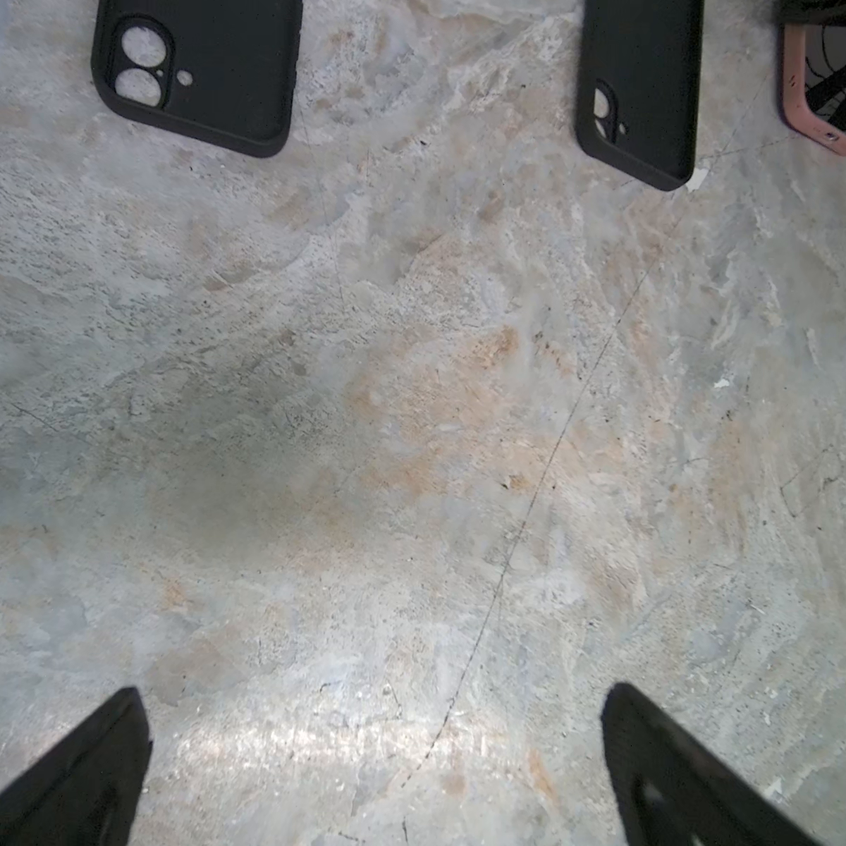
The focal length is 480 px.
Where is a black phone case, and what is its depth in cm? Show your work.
Location: (229, 39)
Edge pixels: (93, 78), (295, 78)
Apparent span = 295 - 93 = 202 px
True span ≈ 7.8 cm
Distance = focal length · true span / apparent span = 480 · 7.8 / 202 = 18.5 cm
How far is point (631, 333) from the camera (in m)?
0.249
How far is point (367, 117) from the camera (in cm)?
21.7
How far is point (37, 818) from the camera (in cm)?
6.4
